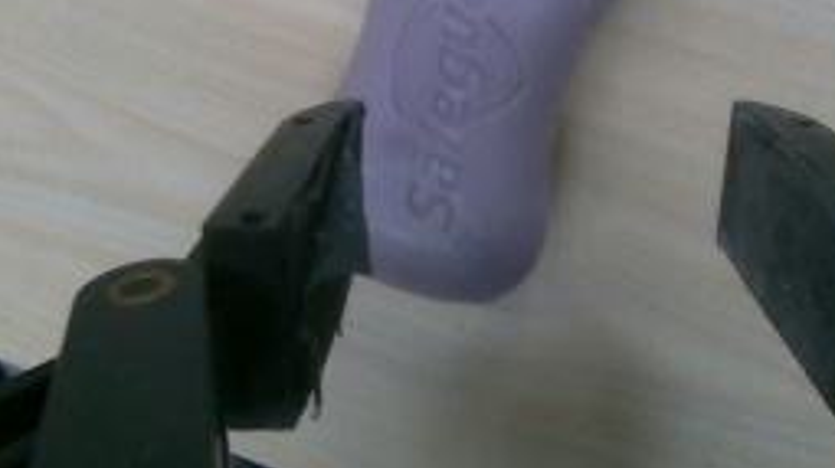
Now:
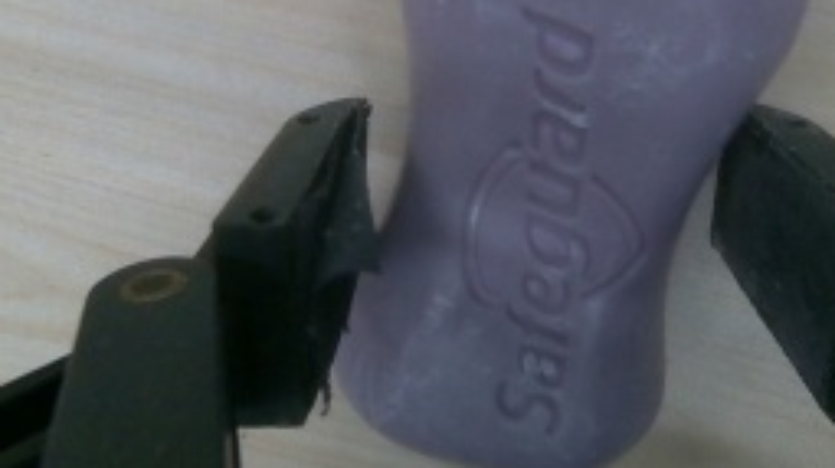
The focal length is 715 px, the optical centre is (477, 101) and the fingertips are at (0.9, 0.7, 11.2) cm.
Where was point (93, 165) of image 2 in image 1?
[132, 44]
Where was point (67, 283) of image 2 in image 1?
[95, 142]
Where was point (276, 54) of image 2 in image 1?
out of view
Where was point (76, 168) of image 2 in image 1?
[119, 45]
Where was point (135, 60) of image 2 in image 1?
out of view
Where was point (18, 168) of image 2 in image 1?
[74, 42]
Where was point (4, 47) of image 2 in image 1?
out of view
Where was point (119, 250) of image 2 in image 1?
[139, 117]
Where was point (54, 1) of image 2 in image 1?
out of view
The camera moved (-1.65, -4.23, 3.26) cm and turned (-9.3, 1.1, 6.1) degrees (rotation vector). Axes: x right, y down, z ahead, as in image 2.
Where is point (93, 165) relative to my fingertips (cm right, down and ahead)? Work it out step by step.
Same point in image 1: (132, 44)
Lens distortion: small
Corrected for the turn = (132, 44) rotated by (9.3, -1.1, -6.1) degrees = (96, -37)
Shift in y = -37 - 165 = -202 px
Pixels from centre = -37 - 101 = -138 px
Depth = (focal length * move down - pixels from centre * move ahead) / shift = (715 * (-4.23) - (-138) * 3.26) / (-202) = (-3024.45 - (-449.88)) / (-202) = -2574.57 / (-202) = 12.7 cm
Right of the camera = (x - centre x) * depth / focal length = (93 - 477) * 12.7 / 715 = -6.8 cm
Down from the camera = (y - centre y) * depth / focal length = (165 - 101) * 12.7 / 715 = 1.1 cm
Offset = (right, down, depth) - fingertips = (-6.8, 1.1, 12.7) - (0.9, 0.7, 11.2) = (-7.7, 0.4, 1.5) cm
Between the fingers? no
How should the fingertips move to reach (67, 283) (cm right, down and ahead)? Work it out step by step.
Same point in image 1: (95, 142)
Lens distortion: small
Corrected for the turn = (95, 142) rotated by (9.3, -1.1, -6.1) degrees = (78, 67)
Shift in y = 67 - 283 = -216 px
Pixels from centre = 67 - 101 = -34 px
Depth = (focal length * move down - pixels from centre * move ahead) / shift = (715 * (-4.23) - (-34) * 3.26) / (-216) = (-3024.45 - (-110.84)) / (-216) = -2913.61 / (-216) = 13.5 cm
Right of the camera = (x - centre x) * depth / focal length = (67 - 477) * 13.5 / 715 = -7.7 cm
Down from the camera = (y - centre y) * depth / focal length = (283 - 101) * 13.5 / 715 = 3.4 cm
Offset = (right, down, depth) - fingertips = (-7.7, 3.4, 13.5) - (0.9, 0.7, 11.2) = (-8.6, 2.7, 2.3) cm
Between the fingers? no
